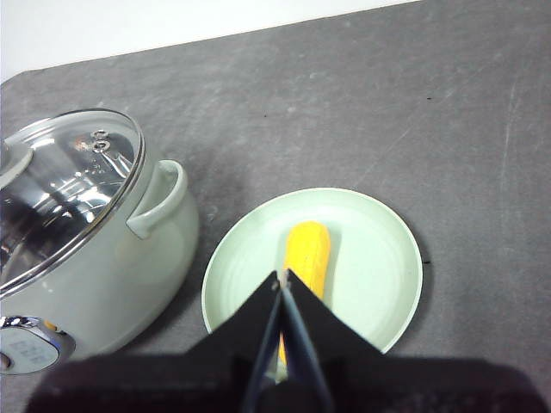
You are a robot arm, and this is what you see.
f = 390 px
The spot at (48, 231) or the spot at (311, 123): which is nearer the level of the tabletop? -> The spot at (311, 123)
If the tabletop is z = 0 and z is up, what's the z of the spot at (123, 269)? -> ~3.7 inches
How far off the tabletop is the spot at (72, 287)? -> ~4.5 inches
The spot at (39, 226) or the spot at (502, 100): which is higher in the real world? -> The spot at (39, 226)
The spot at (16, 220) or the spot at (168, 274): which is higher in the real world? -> The spot at (16, 220)
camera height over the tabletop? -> ~12.5 inches
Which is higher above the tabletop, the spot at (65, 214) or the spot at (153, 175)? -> The spot at (153, 175)
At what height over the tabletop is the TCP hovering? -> ~8.1 inches
